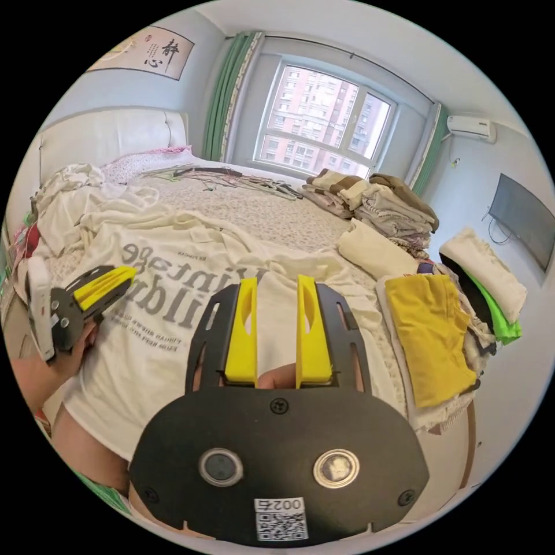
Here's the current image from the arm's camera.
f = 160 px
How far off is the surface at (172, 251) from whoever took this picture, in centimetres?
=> 35.1
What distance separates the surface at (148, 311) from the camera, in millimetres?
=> 226
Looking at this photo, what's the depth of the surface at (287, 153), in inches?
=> 85.3
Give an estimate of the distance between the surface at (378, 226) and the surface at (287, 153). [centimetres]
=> 236.7
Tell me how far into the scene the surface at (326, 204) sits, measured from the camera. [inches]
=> 34.2
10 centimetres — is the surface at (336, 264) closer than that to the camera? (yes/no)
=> No
